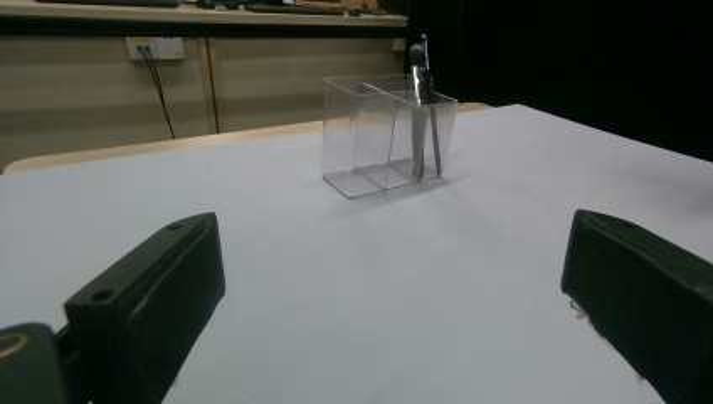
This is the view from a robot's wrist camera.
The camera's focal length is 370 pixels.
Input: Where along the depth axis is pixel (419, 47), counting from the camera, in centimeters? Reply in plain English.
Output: Around 38.8cm.
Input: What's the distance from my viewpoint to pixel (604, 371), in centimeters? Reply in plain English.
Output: The camera is 20.4cm from pixel (604, 371).
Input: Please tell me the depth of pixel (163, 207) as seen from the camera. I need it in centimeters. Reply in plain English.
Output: It's about 31.3cm away.
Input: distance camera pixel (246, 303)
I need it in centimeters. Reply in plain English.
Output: Roughly 22.7cm from the viewpoint.
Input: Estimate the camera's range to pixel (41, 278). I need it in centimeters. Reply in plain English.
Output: Depth: 23.4cm.
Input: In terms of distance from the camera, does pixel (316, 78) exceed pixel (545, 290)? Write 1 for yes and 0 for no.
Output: 1
